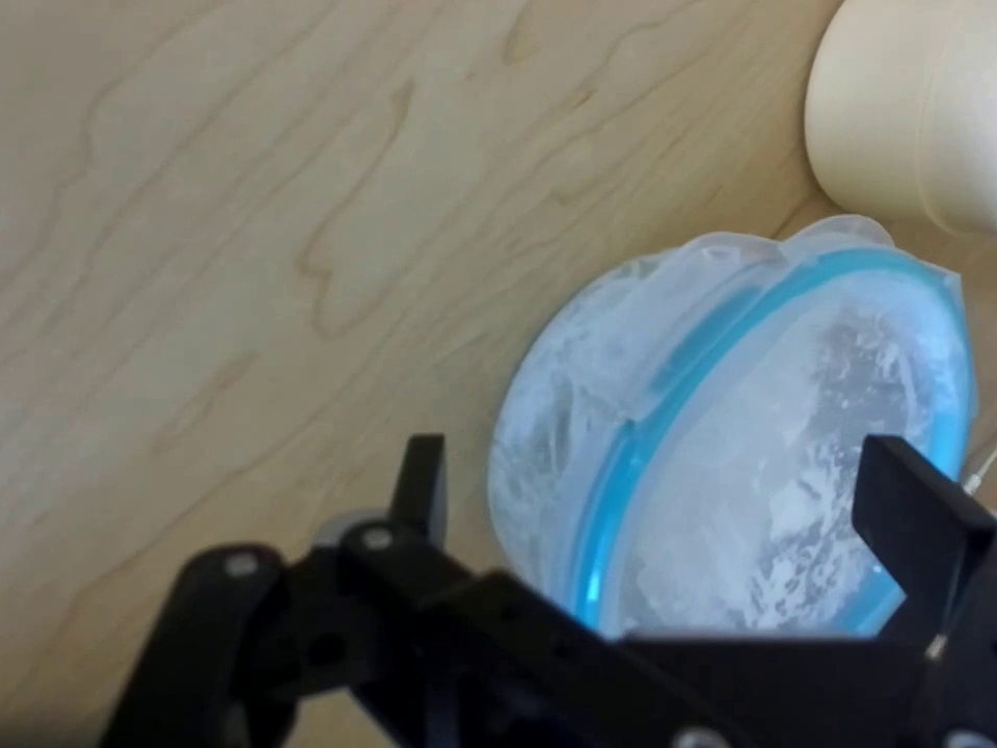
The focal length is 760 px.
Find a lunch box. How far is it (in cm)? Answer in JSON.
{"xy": [750, 415], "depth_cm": 21.0}
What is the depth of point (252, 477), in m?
0.22
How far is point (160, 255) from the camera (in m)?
0.18
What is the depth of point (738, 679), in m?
0.09
